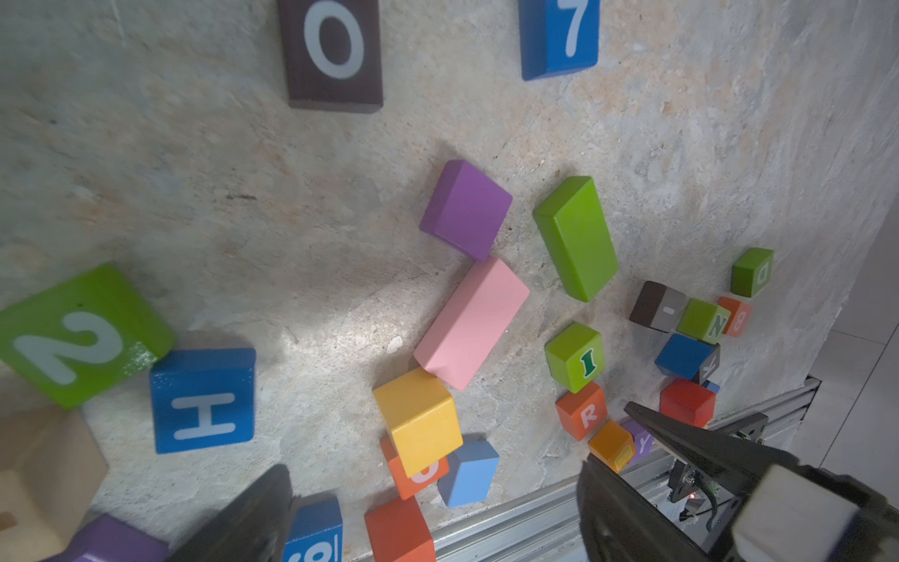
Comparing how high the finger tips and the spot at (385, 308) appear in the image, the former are lower.
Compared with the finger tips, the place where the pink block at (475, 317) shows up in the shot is higher.
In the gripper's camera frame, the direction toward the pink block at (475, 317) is up.
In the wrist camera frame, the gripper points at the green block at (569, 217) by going up.
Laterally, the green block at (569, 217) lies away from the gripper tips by 6.5 cm to the right.
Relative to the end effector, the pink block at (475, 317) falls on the right.
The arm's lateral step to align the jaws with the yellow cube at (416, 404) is 0.9 cm to the left.
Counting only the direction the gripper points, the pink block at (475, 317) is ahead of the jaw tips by 6.4 cm.
